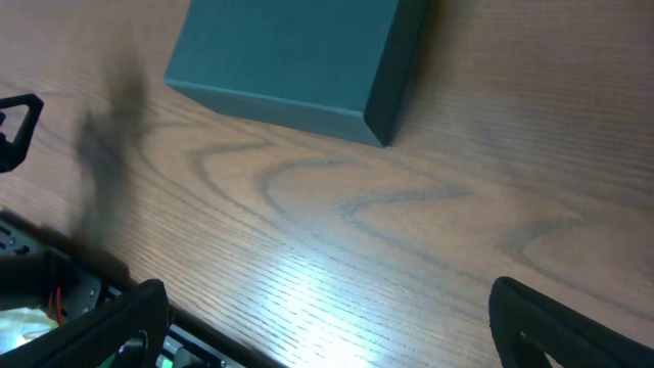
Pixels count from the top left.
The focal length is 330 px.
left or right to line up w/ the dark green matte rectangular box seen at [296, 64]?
left
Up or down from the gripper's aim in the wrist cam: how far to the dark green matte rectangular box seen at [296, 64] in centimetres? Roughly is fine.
5 up
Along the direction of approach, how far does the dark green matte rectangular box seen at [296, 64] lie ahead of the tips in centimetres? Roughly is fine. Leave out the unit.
19
